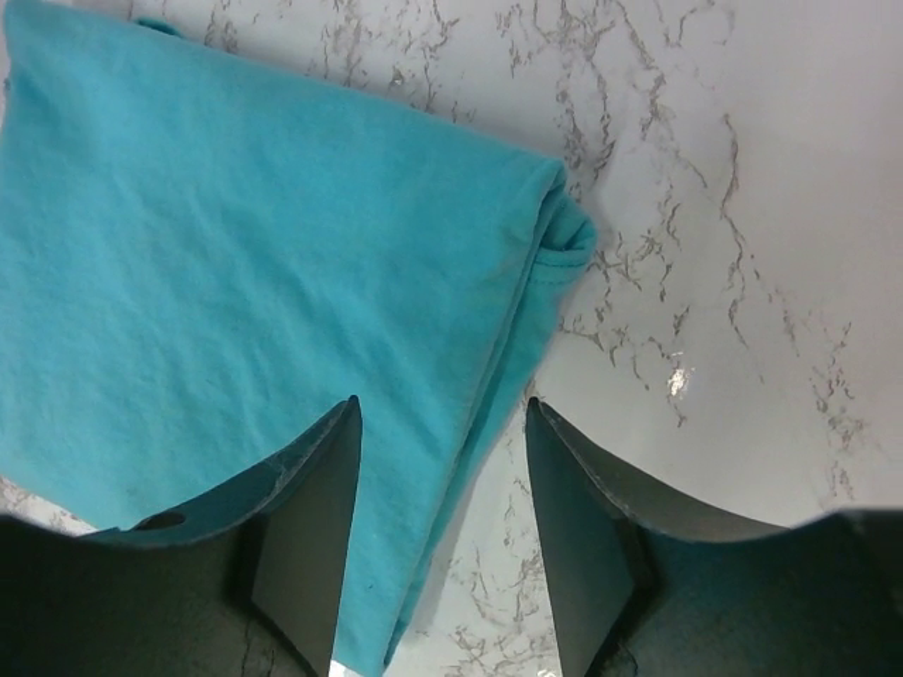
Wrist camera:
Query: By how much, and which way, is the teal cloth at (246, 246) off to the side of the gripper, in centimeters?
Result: Left: 7.1cm.
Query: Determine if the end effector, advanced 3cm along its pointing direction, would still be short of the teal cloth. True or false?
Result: True.
